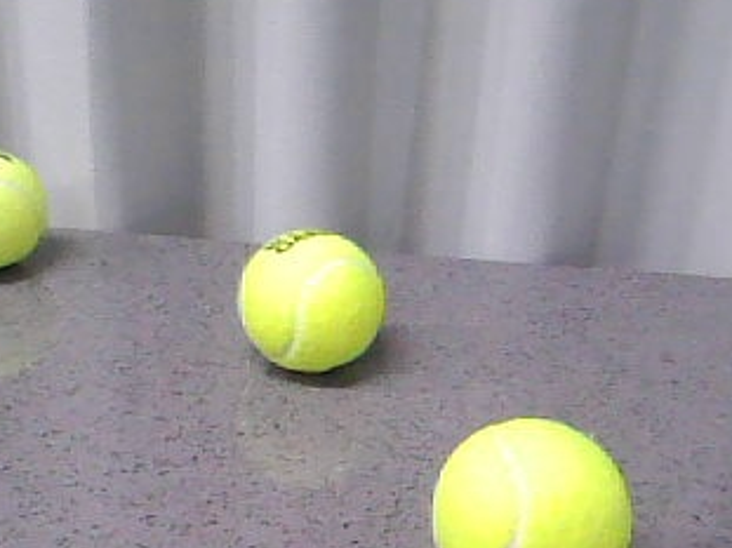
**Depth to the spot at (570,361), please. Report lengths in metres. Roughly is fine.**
approximately 0.57 meters

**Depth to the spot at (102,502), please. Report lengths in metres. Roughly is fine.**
approximately 0.44 meters

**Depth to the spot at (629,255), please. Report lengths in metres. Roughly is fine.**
approximately 0.71 meters

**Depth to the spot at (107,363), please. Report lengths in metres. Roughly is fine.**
approximately 0.54 meters

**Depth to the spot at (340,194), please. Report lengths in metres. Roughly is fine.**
approximately 0.69 meters

